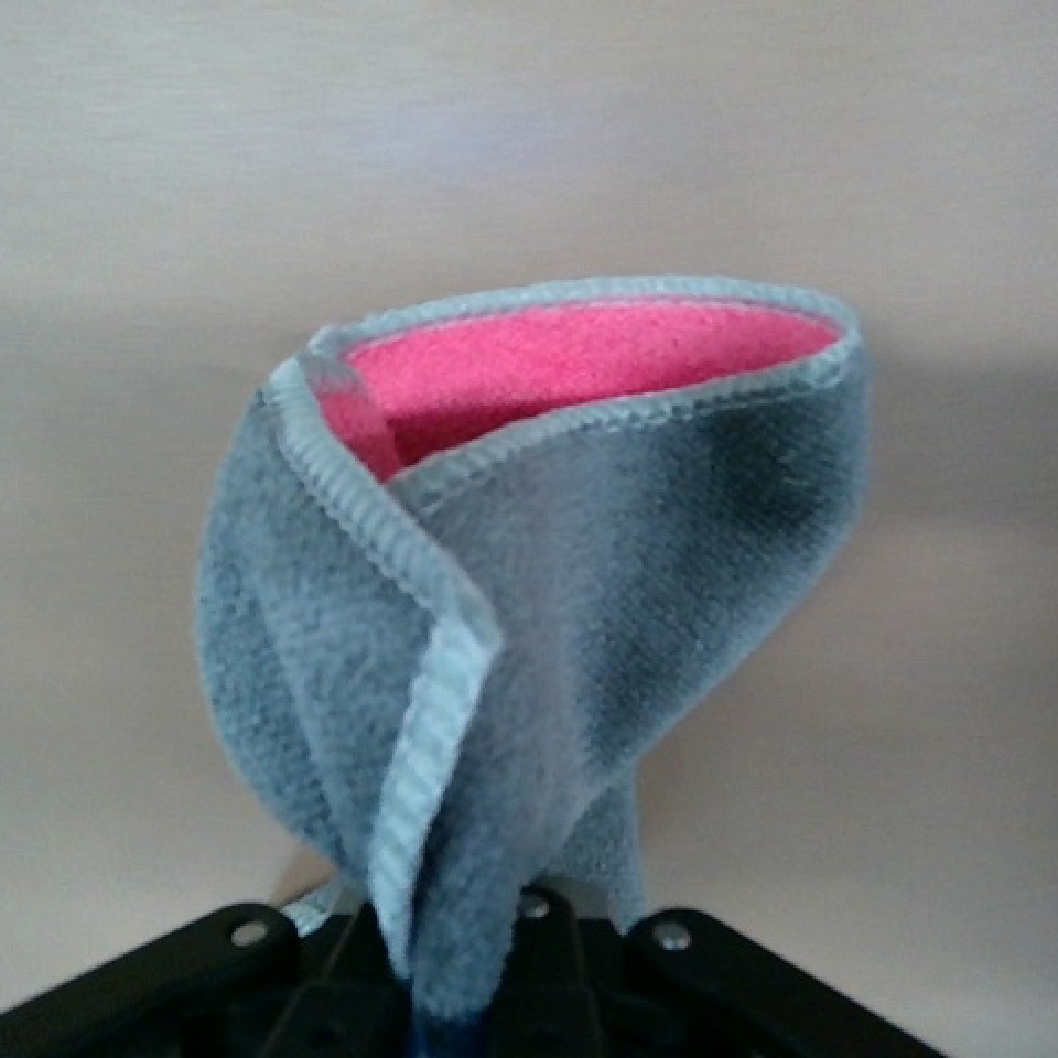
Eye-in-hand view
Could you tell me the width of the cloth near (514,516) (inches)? Around 4 in
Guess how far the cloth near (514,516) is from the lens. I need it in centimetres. Around 13 cm
